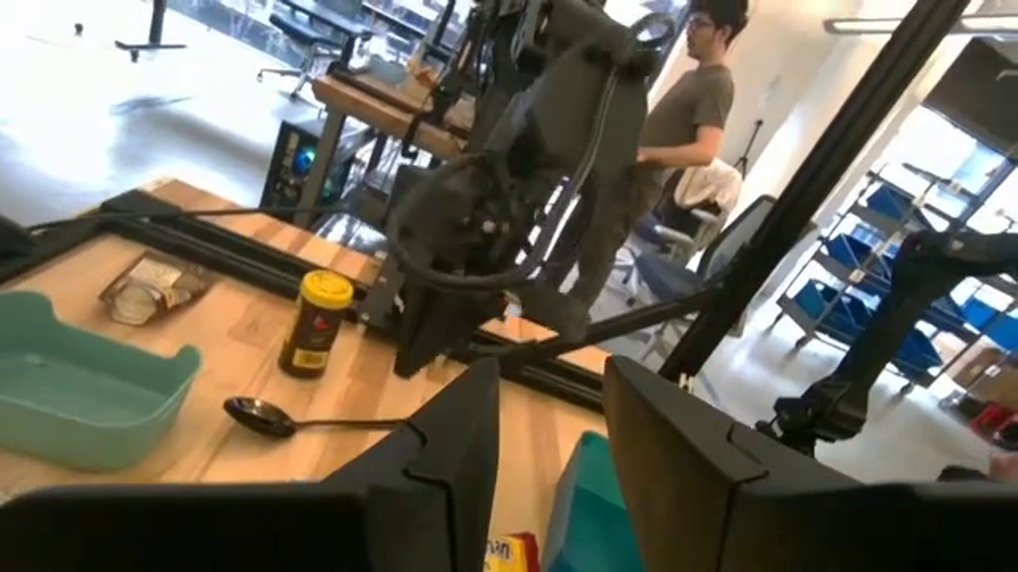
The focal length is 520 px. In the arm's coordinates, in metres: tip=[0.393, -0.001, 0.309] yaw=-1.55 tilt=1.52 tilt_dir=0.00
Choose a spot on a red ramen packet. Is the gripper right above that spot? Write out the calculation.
Red ramen packet: at (511, 545)
Going straight down, the gripper lands: below the image
Error right in the image ≈ 0.109 m
Error up in the image ≈ 0.208 m
Image right, in the arm's axes = (cos(yaw), sin(yaw)) = (cos(-1.55), sin(-1.55)) = (0.021, -1.000)
Image up, in the arm's axes = (-sin(yaw), cos(yaw)) = (1.000, 0.021)
Move = error right × image right + error up × image up = 0.109 × (0.021, -1.000) + 0.208 × (1.000, 0.021) = (0.210, -0.105) m
Goal = tip + move = (0.393, -0.001) + (0.210, -0.105) = (0.603, -0.106) m
Length of the move = √(0.210² + (-0.105)²) = 0.235 m
Lined up (within 0.02 m)? 0.235 ≥ 0.02, so no
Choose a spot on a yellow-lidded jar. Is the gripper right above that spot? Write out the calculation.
Yellow-lidded jar: at (326, 288)
Going straight down, the gripper lands: below the image
Error right in the image ≈ -0.120 m
Error up in the image ≈ 0.370 m
Image right, in the arm's axes = (cos(yaw), sin(yaw)) = (cos(-1.55), sin(-1.55)) = (0.021, -1.000)
Image up, in the arm's axes = (-sin(yaw), cos(yaw)) = (1.000, 0.021)
Move = error right × image right + error up × image up = -0.120 × (0.021, -1.000) + 0.370 × (1.000, 0.021) = (0.367, 0.128) m
Goal = tip + move = (0.393, -0.001) + (0.367, 0.128) = (0.760, 0.127) m
Length of the move = √(0.367² + 0.128²) = 0.389 m
Lined up (within 0.02 m)? 0.389 ≥ 0.02, so no
